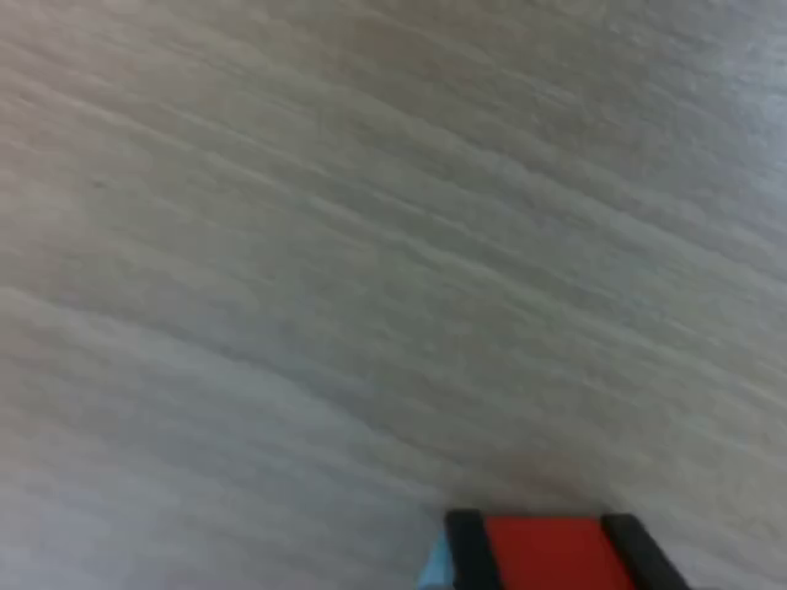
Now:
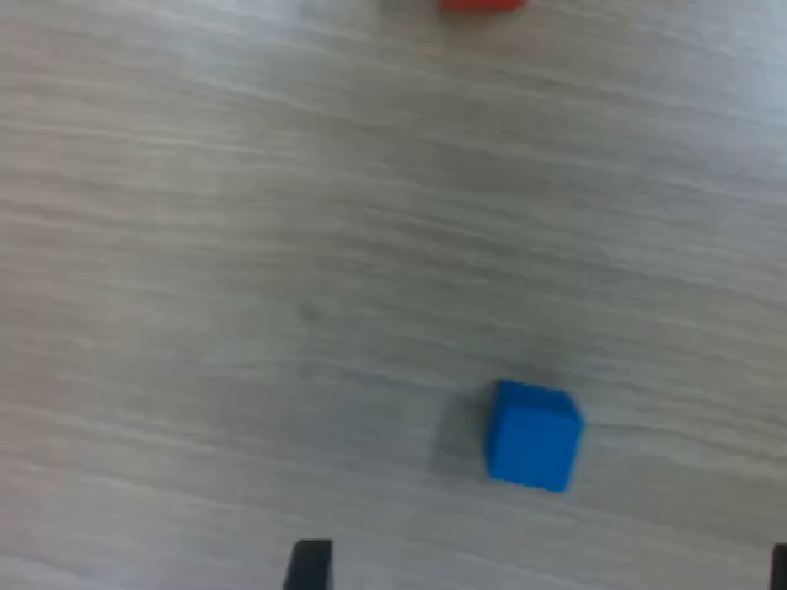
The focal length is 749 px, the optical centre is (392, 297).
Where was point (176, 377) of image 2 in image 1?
[637, 88]
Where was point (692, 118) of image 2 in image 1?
out of view
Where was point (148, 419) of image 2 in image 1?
[560, 160]
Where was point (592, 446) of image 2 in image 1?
out of view
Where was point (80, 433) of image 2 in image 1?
[433, 162]
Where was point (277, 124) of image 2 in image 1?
out of view
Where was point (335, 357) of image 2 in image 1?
out of view
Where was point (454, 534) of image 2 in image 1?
out of view
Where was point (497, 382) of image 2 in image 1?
out of view
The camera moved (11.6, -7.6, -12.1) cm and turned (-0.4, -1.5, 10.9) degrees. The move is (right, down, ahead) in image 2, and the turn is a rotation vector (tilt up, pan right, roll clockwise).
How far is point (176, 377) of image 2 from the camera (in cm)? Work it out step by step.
In image 1: (637, 88)
Lens distortion: small
Corrected for the turn = (637, 88) rotated by (0.4, 1.5, -10.9) degrees = (614, 36)
Shift in x = 614 - 176 = 438 px
Pixels from centre = 614 - 392 = 222 px
Depth = (focal length × move right - pixels from centre × move ahead) / shift = (749 × 11.6 - 222 × (-12.1)) / 438 = (8688.4 - (-2686.2)) / 438 = 11374.6 / 438 = 26.0 cm
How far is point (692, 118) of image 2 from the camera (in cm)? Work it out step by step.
In image 1: out of view, so can't triangulate
Depth ≈ 23.9 cm
